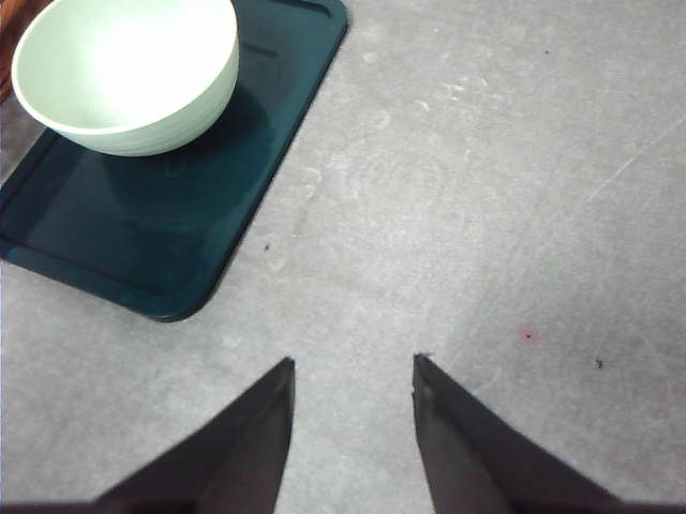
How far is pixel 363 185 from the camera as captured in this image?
308mm

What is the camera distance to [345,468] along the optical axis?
0.796ft

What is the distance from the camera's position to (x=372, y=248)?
0.952 ft

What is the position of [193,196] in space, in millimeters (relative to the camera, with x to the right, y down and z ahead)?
(-101, -38, 308)

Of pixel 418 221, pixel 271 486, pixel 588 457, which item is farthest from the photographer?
pixel 418 221

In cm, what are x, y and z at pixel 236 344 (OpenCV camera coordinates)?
(-6.5, 5.0, 27.2)

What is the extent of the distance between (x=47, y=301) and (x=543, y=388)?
285 millimetres

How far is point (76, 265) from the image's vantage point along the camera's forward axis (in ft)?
0.961

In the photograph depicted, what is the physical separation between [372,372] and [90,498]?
0.155 metres

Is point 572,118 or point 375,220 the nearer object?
point 375,220

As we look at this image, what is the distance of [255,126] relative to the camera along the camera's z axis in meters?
0.328

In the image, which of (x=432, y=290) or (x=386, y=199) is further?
(x=386, y=199)

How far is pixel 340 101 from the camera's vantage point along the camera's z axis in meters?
0.337

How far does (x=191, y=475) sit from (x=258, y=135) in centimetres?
27.9

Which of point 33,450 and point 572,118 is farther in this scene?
point 572,118

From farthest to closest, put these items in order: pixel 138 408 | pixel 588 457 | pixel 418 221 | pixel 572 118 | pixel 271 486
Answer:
pixel 572 118
pixel 418 221
pixel 138 408
pixel 588 457
pixel 271 486

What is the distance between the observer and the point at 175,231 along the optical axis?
298 millimetres

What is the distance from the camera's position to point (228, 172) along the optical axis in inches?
12.36

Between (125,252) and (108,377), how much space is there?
7.4cm

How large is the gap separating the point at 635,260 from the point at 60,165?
0.364 m

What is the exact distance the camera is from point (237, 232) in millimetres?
293

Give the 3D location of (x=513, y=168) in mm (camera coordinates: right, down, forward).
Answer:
(102, -55, 306)

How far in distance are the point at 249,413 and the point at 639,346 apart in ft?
0.780
